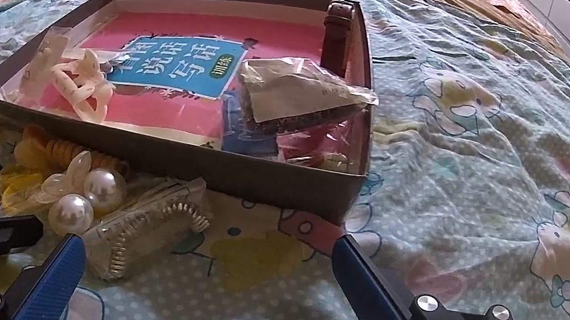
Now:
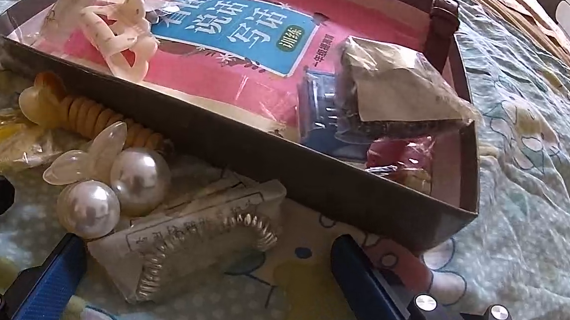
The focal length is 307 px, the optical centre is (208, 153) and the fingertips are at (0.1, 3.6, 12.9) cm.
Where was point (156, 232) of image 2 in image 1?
[116, 223]
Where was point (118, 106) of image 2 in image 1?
[87, 143]
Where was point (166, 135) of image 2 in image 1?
[122, 158]
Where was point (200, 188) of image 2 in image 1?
[146, 191]
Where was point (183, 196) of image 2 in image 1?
[135, 198]
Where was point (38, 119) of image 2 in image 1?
[31, 164]
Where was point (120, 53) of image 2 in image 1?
[85, 101]
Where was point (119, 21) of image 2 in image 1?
[81, 74]
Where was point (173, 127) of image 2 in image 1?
[126, 151]
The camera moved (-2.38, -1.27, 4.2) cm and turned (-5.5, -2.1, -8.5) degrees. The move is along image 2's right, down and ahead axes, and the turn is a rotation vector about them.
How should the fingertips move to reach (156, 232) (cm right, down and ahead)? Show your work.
Match in image 1: (116, 223)
Lens distortion: small
Without the rotation = (116, 223) rotated by (5.5, 2.1, 8.5) degrees = (122, 179)
Shift in y = 179 - 232 = -53 px
Pixels from centre = 179 - 153 = 26 px
Depth = (focal length * move down - pixels from centre * move ahead) / shift = (307 * (-1.27) - 26 * 4.2) / (-53) = (-389.89 - 109.2) / (-53) = -499.09 / (-53) = 9.4 cm
Right of the camera = (x - centre x) * depth / focal length = (156 - 208) * 9.4 / 307 = -1.6 cm
Down from the camera = (y - centre y) * depth / focal length = (232 - 153) * 9.4 / 307 = 2.4 cm
From the fingertips = (right, down, depth) - fingertips = (-1.6, 2.4, 9.4) - (0.1, 3.6, 12.9) = (-1.7, -1.2, -3.5) cm
Between the fingers? no
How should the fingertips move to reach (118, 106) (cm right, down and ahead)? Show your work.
Match in image 1: (87, 143)
Lens distortion: too large to triangulate
Estimated depth ≈ 13.4 cm
Right of the camera = (x - centre x) * depth / focal length = (118 - 208) * 13.4 / 307 = -3.9 cm
Down from the camera = (y - centre y) * depth / focal length = (106 - 153) * 13.4 / 307 = -2.1 cm
From the fingertips = (right, down, depth) - fingertips = (-3.9, -2.1, 13.4) - (0.1, 3.6, 12.9) = (-4.0, -5.7, 0.5) cm
Between the fingers? no
